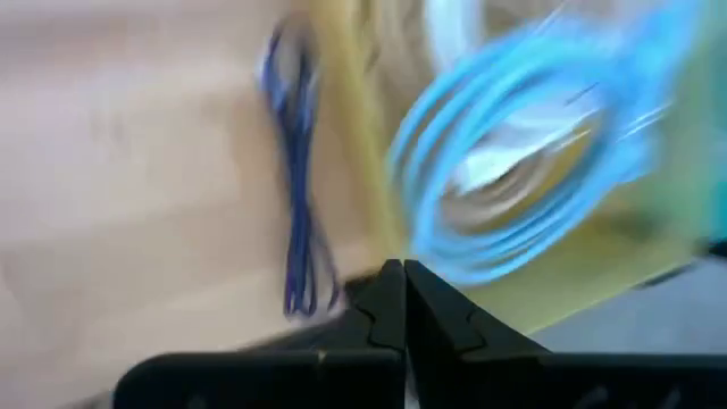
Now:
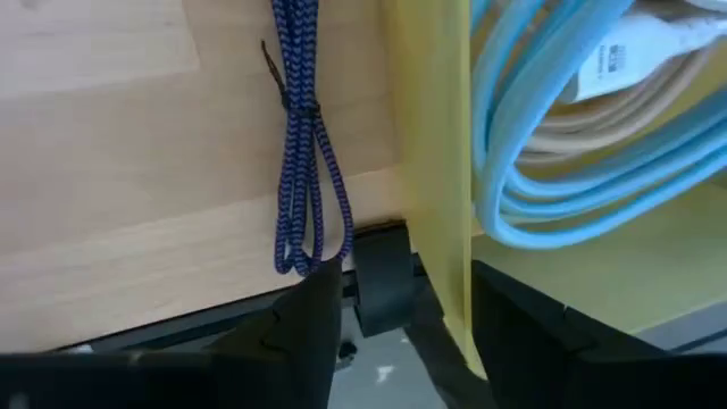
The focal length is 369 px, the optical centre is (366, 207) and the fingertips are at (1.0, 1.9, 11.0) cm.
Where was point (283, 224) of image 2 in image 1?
[288, 285]
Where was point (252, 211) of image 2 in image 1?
[266, 279]
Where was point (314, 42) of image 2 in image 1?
[305, 163]
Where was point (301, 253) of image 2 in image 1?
[301, 305]
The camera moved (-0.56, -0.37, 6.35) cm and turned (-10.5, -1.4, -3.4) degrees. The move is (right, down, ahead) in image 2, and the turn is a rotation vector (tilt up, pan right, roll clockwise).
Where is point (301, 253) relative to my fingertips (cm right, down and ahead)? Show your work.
Match in image 1: (301, 305)
Lens distortion: small
Corrected for the turn = (301, 305) rotated by (10.5, 1.4, 3.4) degrees = (309, 231)
Disparity in y = 231 − 253 = -22 px
Pixels from centre = 231 − 207 = 24 px
Depth = (focal length × move down − pixels from centre × move ahead) ÷ disparity = (369 × (-0.37) − 24 × 6.35) ÷ (-22) = (-136.53 − 152.4) ÷ (-22) = -288.93 ÷ (-22) = 13.1 cm
Right of the camera = (x − centre x) × depth ÷ focal length = (301 − 366) × 13.1 ÷ 369 = -2.3 cm
Down from the camera = (y − centre y) × depth ÷ focal length = (253 − 207) × 13.1 ÷ 369 = 1.6 cm
Offset = (right, down, depth) − fingertips = (-2.3, 1.6, 13.1) − (1.0, 1.9, 11.0) = (-3.3, -0.3, 2.1) cm
Would the fingertips close on that exact spot? no
